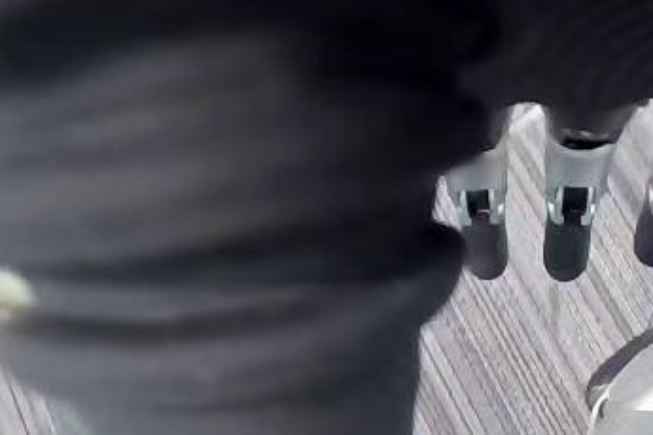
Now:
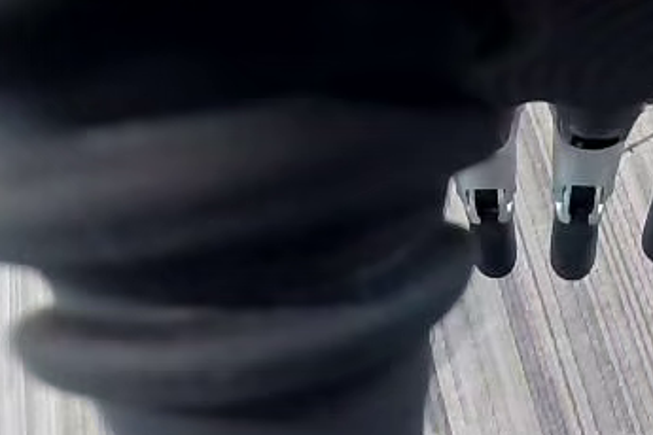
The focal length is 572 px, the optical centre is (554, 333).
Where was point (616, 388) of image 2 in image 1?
[483, 371]
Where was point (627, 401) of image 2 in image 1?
[494, 381]
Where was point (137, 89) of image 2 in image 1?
on the gripper
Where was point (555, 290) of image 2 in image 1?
hidden
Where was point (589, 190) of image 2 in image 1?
on the gripper
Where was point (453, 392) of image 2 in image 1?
hidden
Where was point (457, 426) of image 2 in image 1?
hidden
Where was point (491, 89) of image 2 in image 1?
on the gripper
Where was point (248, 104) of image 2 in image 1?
on the gripper
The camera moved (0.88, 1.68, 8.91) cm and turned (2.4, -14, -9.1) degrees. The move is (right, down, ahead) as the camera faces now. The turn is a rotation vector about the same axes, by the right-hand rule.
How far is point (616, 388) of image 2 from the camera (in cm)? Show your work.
In image 1: (483, 371)
Lens distortion: small
With the camera's turn undone = (483, 371) rotated by (-2.4, 14, 9.1) degrees = (616, 394)
Shift in y = 394 − 388 = 6 px, too small to triangulate
Estimated depth ≈ 52.8 cm
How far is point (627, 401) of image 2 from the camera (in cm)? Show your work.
In image 1: (494, 381)
Lens distortion: small
With the camera's turn undone = (494, 381) rotated by (-2.4, 14, 9.1) degrees = (625, 406)
Shift in y = 406 − 401 = 5 px, too small to triangulate
Estimated depth ≈ 52.1 cm
